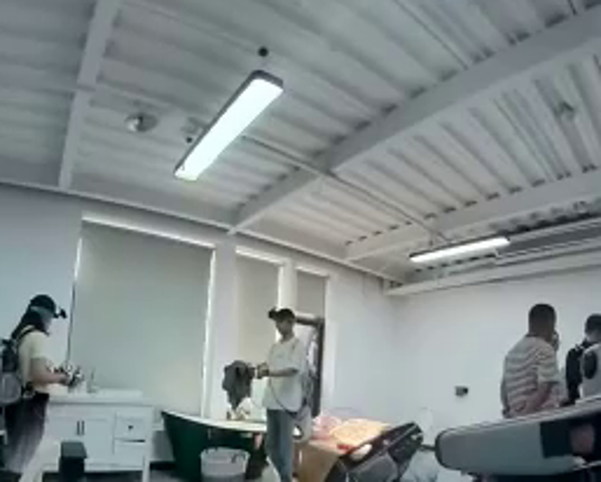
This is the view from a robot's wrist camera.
I'm trying to figure out how much farther back point (298,216) is than point (387,99). Any idea?
about 1.66 metres
What distance is point (461,197) from the camera at?
about 3.73 metres
Looking at this photo, is point (281,78) or point (206,415) farther from where the picture was taken?
point (206,415)
